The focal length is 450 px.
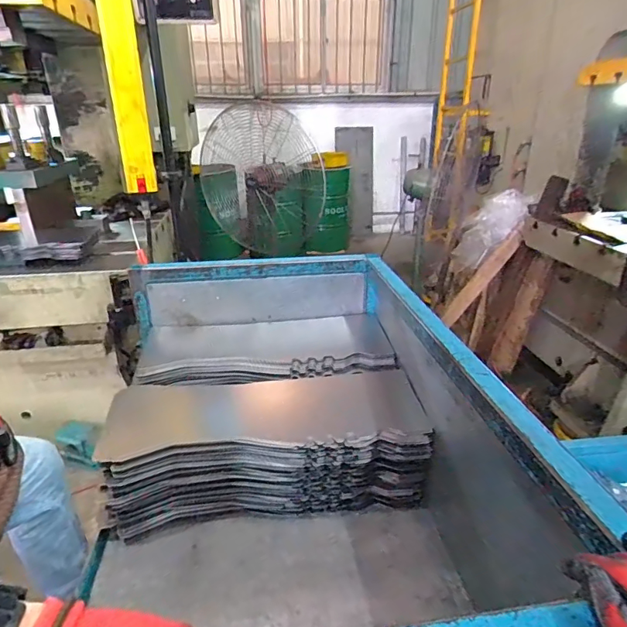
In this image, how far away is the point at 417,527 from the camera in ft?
2.806

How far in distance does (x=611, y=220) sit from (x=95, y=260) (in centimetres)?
193.1

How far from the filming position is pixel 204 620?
2.349 feet

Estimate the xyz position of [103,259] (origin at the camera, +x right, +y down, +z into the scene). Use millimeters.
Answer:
(-635, -162, 1363)

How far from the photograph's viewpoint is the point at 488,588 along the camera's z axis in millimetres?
684

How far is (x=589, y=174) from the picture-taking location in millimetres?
2221

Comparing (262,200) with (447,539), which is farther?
(262,200)

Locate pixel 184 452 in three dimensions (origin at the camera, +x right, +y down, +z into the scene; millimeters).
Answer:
(-242, 260, 846)

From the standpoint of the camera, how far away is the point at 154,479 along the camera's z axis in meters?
0.836

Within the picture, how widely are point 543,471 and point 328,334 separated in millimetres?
846

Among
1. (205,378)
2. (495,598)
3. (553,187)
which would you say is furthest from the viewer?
(553,187)

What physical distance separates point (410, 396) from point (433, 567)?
12.50 inches

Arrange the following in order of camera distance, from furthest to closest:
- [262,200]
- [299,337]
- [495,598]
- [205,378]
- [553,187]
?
1. [262,200]
2. [553,187]
3. [299,337]
4. [205,378]
5. [495,598]

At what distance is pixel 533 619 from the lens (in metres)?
0.325

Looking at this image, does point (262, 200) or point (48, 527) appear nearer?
point (48, 527)

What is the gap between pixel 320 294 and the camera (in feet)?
4.063

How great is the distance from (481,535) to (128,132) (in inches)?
42.63

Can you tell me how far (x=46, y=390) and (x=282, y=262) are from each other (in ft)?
3.104

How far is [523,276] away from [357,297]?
1.692 meters

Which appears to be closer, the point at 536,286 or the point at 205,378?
the point at 205,378

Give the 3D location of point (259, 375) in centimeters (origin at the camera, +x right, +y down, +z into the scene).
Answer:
(-12.8, 14.6, 107.4)

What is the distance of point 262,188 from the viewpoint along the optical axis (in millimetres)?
2417

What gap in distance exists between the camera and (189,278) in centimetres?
114.9
